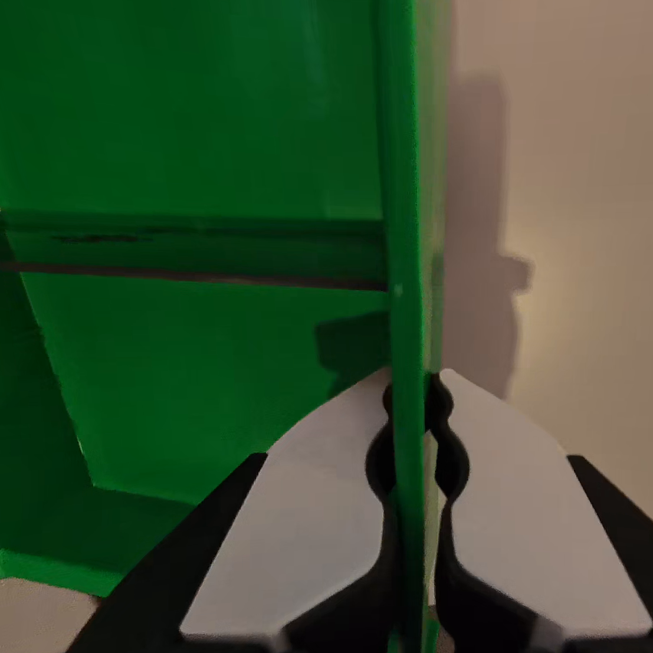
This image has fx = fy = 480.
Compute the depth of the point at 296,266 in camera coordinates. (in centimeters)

13.6 centimeters

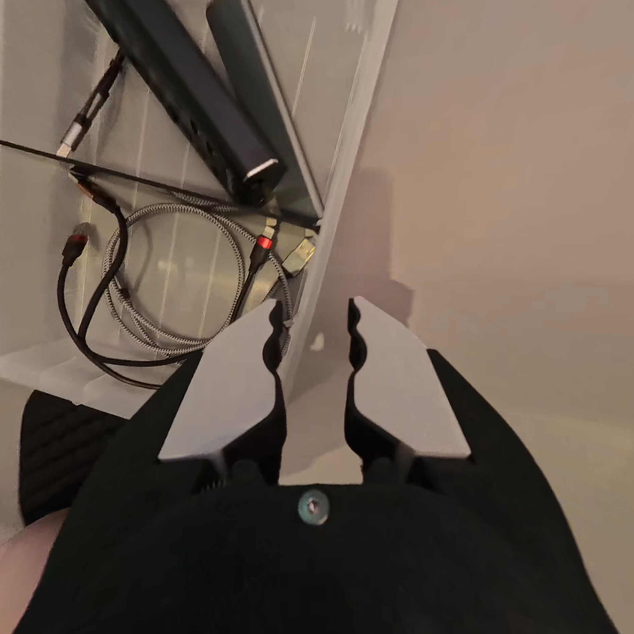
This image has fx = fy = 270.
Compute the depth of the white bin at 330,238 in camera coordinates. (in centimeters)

19.3 centimeters

